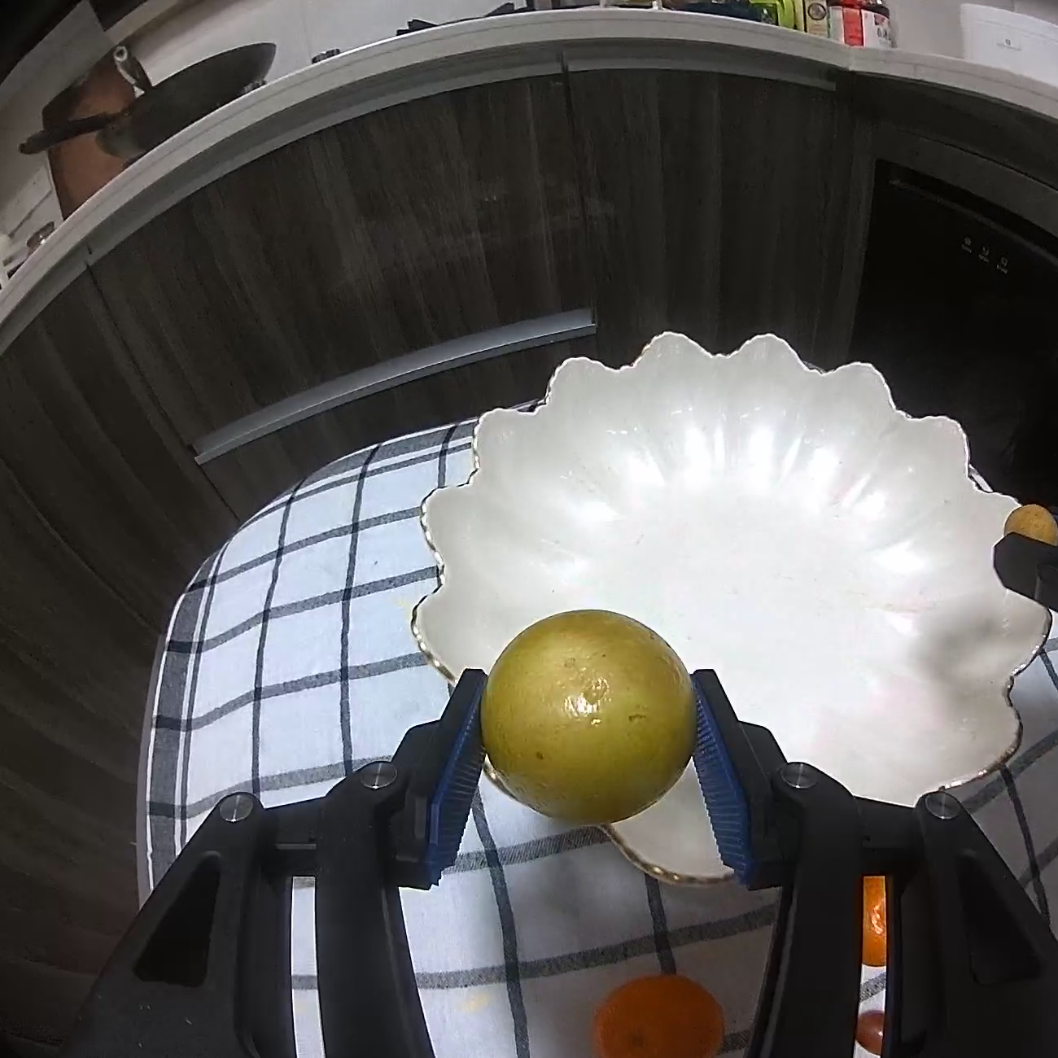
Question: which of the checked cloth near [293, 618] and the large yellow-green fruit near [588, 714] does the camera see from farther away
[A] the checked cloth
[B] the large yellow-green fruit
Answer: [A] the checked cloth

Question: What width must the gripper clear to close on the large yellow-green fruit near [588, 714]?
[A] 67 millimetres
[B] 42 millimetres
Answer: [B] 42 millimetres

